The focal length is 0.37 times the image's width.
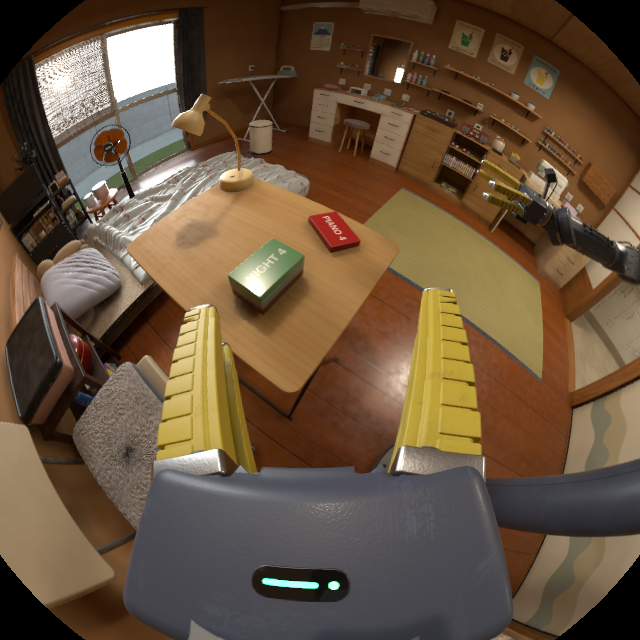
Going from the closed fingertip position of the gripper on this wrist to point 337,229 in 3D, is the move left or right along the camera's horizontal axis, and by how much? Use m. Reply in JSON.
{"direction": "right", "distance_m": 0.037}

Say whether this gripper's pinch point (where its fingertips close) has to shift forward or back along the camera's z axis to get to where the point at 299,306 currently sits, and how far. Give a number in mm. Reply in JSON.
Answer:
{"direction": "forward", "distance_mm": 245}

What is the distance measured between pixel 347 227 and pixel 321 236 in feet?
0.210

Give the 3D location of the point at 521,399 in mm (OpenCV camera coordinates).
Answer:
(1279, 505, 1080)

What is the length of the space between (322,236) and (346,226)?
64mm

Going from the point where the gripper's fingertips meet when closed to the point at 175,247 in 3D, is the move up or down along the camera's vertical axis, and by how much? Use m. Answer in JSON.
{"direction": "up", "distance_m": 0.157}

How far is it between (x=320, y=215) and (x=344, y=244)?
10.2 cm

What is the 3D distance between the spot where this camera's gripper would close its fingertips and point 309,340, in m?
0.220

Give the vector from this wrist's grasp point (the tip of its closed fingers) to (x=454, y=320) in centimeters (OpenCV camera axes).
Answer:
(6.2, -0.3, -4.9)

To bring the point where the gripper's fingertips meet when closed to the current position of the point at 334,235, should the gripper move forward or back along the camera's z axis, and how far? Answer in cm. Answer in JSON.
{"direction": "forward", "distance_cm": 31.8}

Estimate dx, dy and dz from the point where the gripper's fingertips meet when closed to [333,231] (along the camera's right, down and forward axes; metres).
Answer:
(0.028, -0.186, 0.325)

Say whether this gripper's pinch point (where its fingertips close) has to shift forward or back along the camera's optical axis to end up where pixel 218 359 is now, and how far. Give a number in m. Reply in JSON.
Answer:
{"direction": "back", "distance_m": 0.047}

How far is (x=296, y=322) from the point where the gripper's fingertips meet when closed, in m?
0.233

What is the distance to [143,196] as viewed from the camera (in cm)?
127.9

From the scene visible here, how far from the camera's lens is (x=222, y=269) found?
0.413m

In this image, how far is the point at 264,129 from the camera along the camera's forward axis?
185.8 centimetres

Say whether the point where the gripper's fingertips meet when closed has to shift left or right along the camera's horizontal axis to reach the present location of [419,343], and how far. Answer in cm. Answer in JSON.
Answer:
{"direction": "right", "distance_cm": 4.1}

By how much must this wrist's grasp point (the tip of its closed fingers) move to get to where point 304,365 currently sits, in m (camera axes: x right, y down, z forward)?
(-0.022, 0.063, 0.197)

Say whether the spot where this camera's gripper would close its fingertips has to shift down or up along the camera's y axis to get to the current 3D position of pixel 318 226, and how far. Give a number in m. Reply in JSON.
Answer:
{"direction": "up", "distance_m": 0.198}

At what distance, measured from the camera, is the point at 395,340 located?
118.6 centimetres
